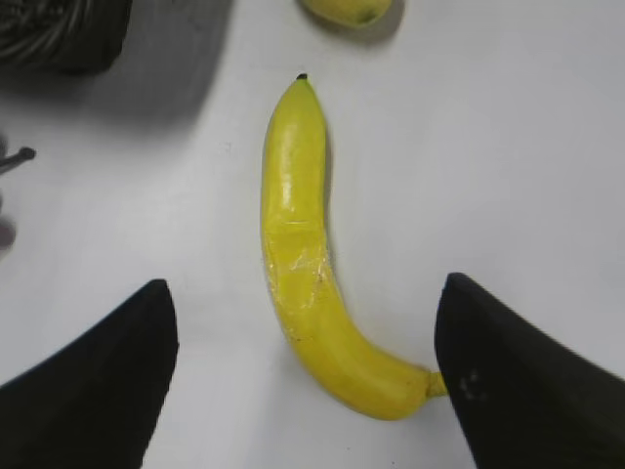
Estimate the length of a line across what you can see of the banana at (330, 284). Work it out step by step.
Actual size ≈ 14.3 cm
Edge pixels: (266, 139), (391, 419)
Size in the image = sqrt((391 - 266)^2 + (419 - 139)^2) = 307 px
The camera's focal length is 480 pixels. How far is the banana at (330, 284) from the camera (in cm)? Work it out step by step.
Depth = focal length * actual size / size in the image = 480 * 14.3 / 307 = 22.4 cm
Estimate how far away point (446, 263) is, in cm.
25.1
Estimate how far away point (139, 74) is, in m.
0.24
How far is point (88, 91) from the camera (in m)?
0.24
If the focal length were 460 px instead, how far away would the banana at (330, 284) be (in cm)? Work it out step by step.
Depth = focal length * actual size / size in the image = 460 * 14.3 / 307 = 21.4 cm
